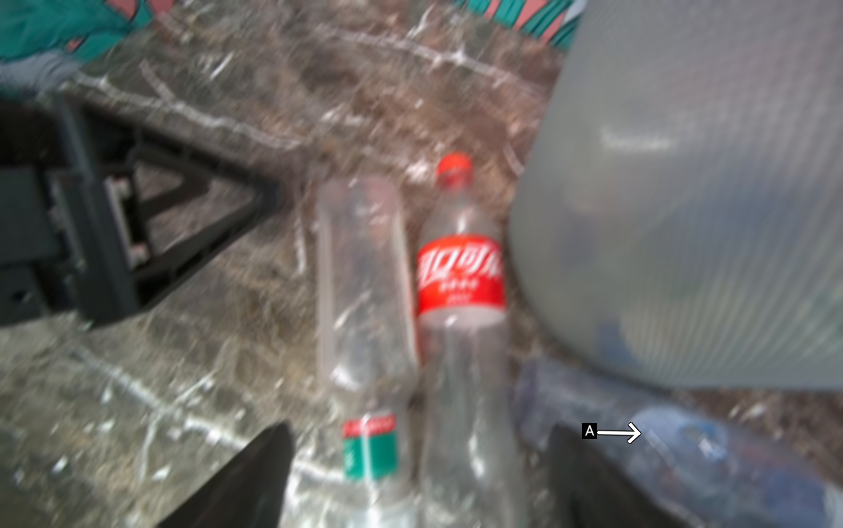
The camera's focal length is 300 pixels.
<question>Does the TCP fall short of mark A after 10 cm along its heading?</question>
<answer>no</answer>
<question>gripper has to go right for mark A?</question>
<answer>yes</answer>
